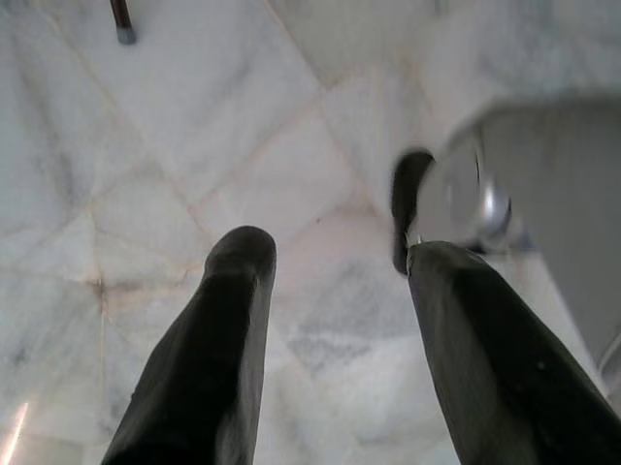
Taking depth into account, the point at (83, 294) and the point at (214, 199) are 27.8 cm apart.
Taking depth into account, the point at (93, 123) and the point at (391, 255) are 50.0 cm apart.
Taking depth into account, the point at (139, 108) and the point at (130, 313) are 33.0 cm apart.
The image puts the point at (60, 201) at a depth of 62.2 cm.
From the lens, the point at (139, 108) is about 59.4 cm away.
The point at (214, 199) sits 60.8 cm from the camera.
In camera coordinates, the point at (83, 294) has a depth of 64.8 cm.
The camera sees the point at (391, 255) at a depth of 60.8 cm.
